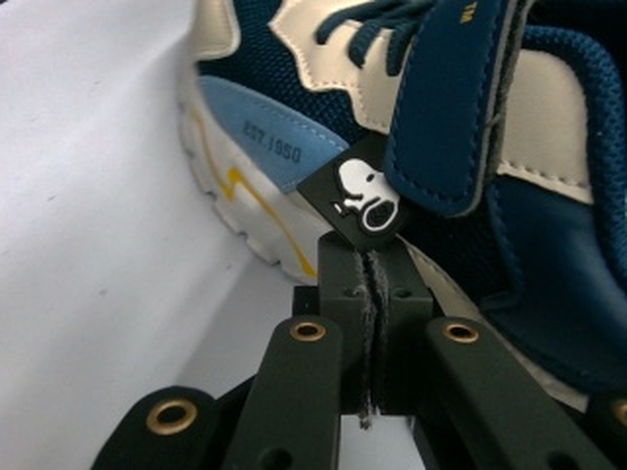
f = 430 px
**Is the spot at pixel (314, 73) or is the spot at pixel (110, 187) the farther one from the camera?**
the spot at pixel (110, 187)

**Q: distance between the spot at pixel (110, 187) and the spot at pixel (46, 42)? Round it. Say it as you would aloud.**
three inches

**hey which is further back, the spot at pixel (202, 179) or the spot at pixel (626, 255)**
the spot at pixel (202, 179)

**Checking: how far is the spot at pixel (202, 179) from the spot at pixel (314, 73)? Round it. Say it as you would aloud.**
two inches

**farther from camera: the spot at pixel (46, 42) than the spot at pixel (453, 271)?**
yes

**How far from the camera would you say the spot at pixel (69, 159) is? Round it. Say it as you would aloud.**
six inches

